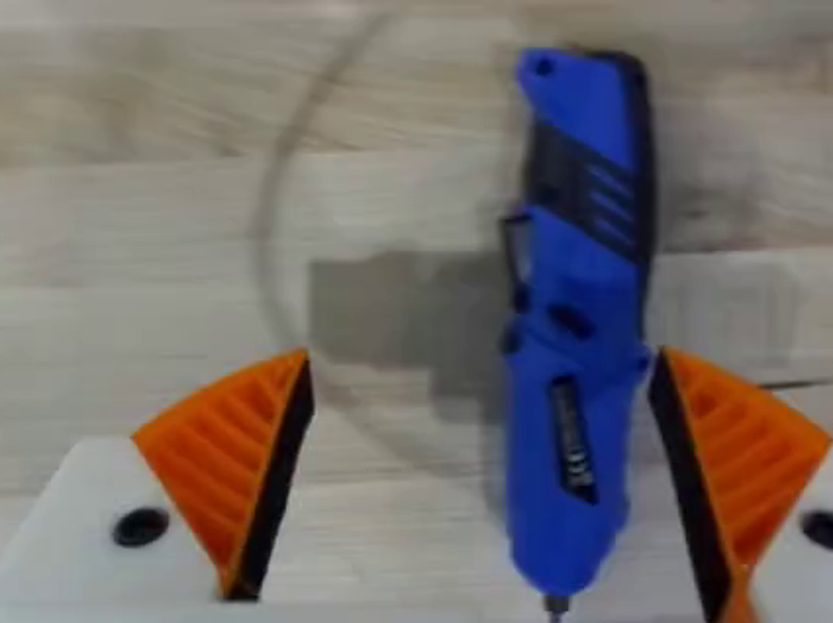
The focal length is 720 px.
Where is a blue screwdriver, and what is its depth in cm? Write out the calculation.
Pixel: (579, 228)
Edge pixels: (579, 53), (579, 590)
Apparent size = 590 − 53 = 537 px
True size ≈ 19.6 cm
Distance = focal length × true size ÷ apparent size = 720 × 19.6 ÷ 537 = 26.3 cm
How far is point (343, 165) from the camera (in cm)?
27.2
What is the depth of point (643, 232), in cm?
24.6
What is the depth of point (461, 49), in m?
0.261
